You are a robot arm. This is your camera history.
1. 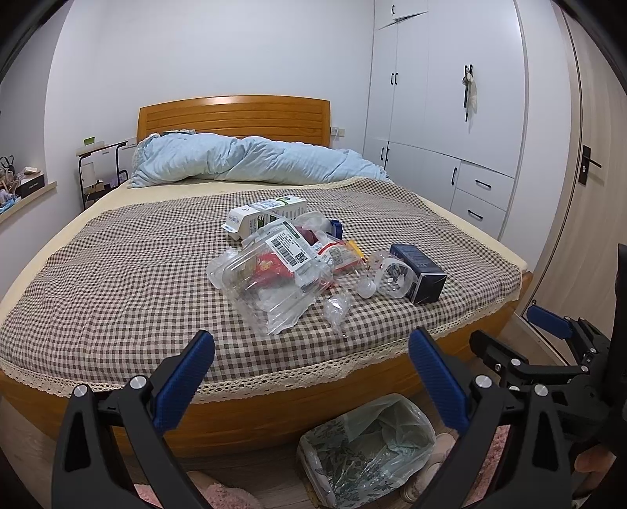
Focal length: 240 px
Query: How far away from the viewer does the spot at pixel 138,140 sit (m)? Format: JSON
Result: {"value_m": 1.480}
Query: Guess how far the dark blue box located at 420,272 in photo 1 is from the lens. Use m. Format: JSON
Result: {"value_m": 0.373}
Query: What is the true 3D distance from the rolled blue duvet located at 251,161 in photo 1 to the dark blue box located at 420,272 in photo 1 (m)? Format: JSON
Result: {"value_m": 0.943}
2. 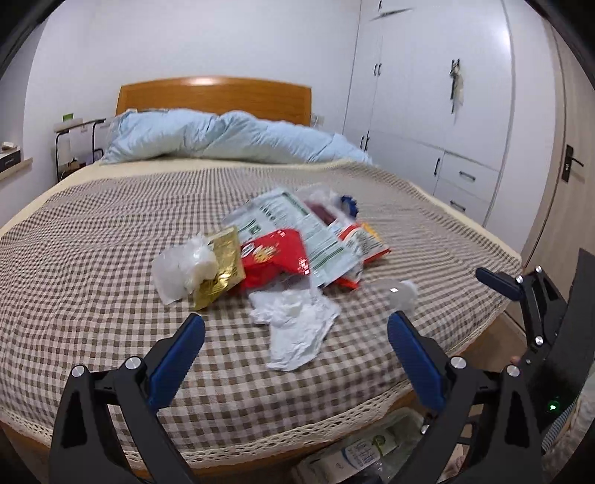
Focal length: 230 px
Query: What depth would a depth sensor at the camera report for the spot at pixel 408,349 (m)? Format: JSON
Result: {"value_m": 0.084}
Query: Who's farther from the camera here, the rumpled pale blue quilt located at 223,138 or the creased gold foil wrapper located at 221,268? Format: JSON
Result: {"value": "rumpled pale blue quilt"}
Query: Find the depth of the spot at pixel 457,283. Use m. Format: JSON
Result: {"value_m": 0.318}
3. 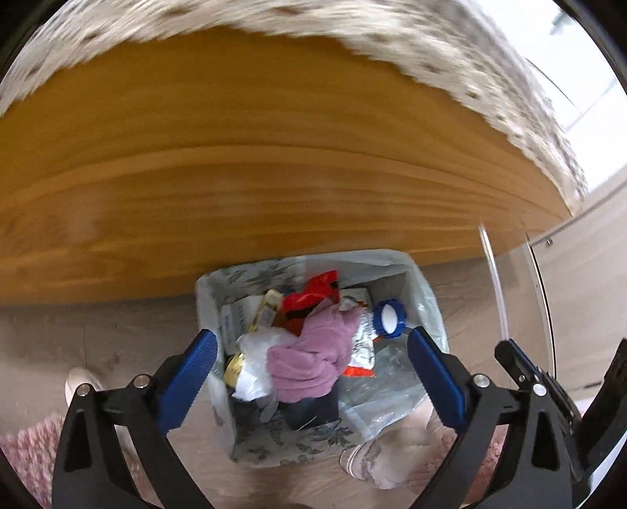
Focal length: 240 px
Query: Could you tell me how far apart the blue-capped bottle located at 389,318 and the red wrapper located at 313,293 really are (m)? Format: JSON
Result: {"value_m": 0.109}
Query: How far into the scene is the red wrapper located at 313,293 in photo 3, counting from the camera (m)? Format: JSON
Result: {"value_m": 0.283}
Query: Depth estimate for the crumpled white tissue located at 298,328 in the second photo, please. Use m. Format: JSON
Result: {"value_m": 0.191}
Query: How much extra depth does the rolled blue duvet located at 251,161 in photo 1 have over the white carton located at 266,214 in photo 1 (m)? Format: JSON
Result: {"value_m": 0.471}
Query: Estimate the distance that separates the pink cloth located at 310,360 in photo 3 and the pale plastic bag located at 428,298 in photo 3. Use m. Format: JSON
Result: {"value_m": 0.175}
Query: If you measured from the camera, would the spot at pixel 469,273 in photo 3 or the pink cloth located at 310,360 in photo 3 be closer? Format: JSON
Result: {"value": "pink cloth located at 310,360 in photo 3"}
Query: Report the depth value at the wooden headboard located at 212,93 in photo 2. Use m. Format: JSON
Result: {"value_m": 1.497}
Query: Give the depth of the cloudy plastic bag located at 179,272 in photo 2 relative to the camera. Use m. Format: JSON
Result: {"value_m": 0.204}
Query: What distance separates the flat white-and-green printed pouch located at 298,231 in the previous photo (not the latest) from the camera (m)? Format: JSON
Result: {"value_m": 0.278}
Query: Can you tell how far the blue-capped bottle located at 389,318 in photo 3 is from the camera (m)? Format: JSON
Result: {"value_m": 0.304}
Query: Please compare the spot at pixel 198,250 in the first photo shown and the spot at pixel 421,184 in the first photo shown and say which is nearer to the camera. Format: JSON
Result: {"value": "spot at pixel 198,250 in the first photo shown"}
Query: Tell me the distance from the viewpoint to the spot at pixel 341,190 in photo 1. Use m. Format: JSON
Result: {"value_m": 1.065}
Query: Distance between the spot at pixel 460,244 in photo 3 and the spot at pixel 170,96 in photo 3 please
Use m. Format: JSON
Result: {"value_m": 0.424}
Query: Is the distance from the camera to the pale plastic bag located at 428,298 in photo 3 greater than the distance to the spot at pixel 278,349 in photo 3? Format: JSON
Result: {"value": true}
